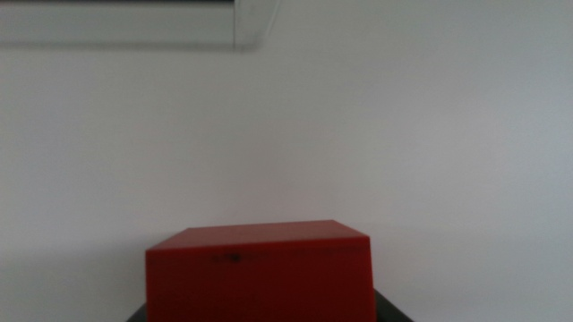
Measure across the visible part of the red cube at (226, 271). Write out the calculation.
True span ~ 5.8 cm
Endpoints: (146, 271), (371, 271)
Span in the image = 371 - 146 = 225 px
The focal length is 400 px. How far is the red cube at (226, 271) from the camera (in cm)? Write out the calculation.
Depth = focal length * true span / span in the image = 400 * 5.8 / 225 = 10.3 cm
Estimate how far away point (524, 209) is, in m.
0.15
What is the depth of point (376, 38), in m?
0.15
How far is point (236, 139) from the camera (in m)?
0.15
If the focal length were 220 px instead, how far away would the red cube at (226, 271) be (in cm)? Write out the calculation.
Depth = focal length * true span / span in the image = 220 * 5.8 / 225 = 5.7 cm
